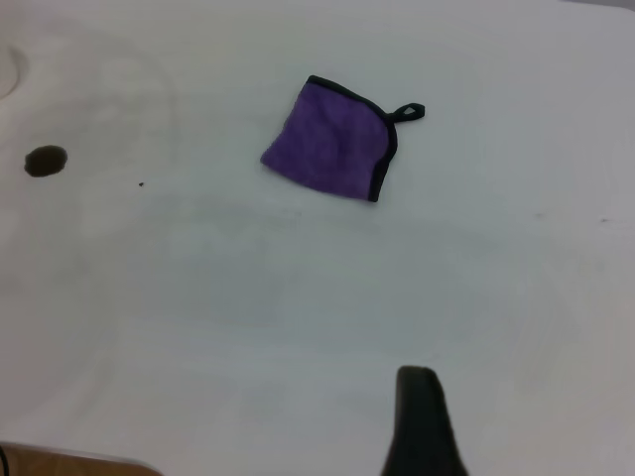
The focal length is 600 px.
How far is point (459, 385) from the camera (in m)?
0.48
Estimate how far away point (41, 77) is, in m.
0.65
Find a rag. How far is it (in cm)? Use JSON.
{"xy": [332, 151], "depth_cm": 58.9}
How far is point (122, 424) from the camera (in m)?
0.46
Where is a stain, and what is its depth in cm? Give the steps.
Position in the image: (45, 160)
Edges: (24, 166), (66, 155)
Span in the image = sqrt((66 - 24)**2 + (166 - 155)**2) = 43 px
Actual span ~ 4.0 cm
Depth = focal length * actual span / span in the image = 600 * 4.0 / 43 = 55.8 cm
